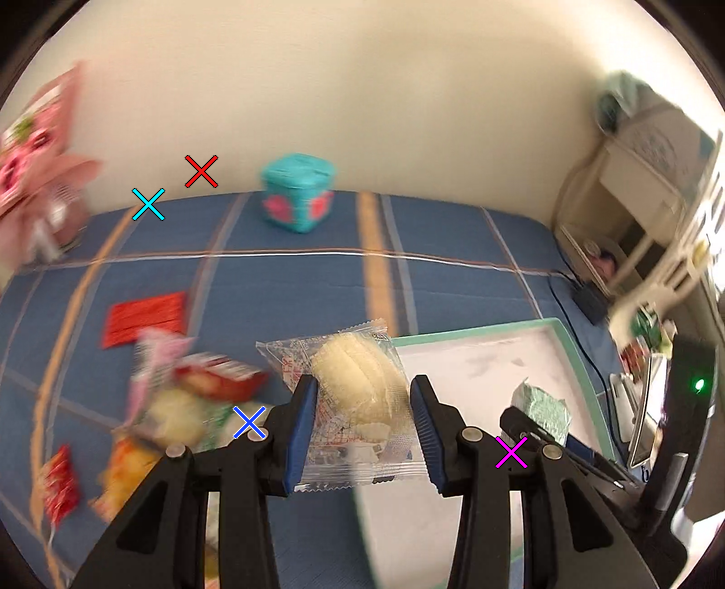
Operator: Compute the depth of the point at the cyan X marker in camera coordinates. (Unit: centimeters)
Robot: Roughly 36.9 cm.
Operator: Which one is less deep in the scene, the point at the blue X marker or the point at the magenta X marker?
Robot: The point at the magenta X marker.
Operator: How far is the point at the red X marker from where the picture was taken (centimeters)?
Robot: Roughly 39.1 cm.
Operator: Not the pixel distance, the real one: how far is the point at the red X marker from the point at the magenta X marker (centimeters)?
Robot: Roughly 54.8 cm.
